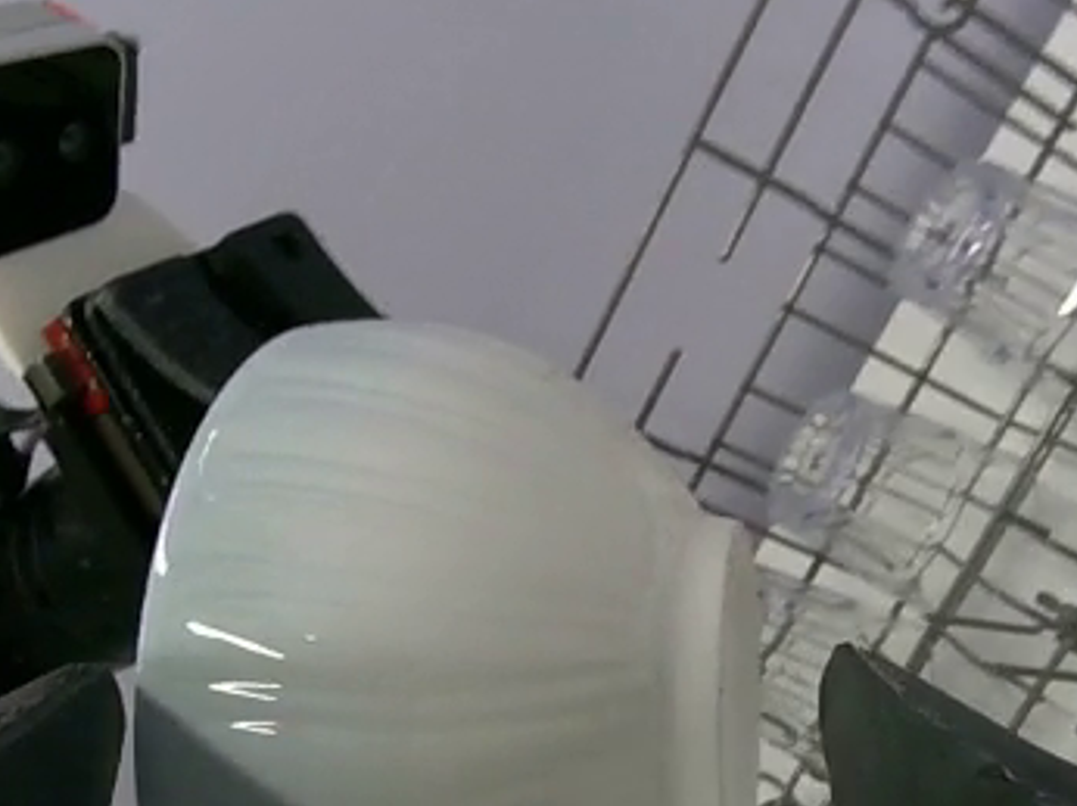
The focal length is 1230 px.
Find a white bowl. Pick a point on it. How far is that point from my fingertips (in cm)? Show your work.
Where the fingertips would meet: pixel (470, 681), depth ≈ 14.9 cm
White bowl: pixel (449, 692), depth ≈ 14.8 cm
Ahead = object depth − fingertip depth = 14.8 − 14.9 = -0.1 cm
Right of the fingertips ≈ -0.2 cm
Down from the fingertips ≈ 0.1 cm
Distance = √(ahead² + right² + down²) = √((-0.1)² + (-0.2)² + 0.1²) = 0.2 cm
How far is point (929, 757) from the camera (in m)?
0.112
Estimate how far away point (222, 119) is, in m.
0.663
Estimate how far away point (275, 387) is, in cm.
16.0
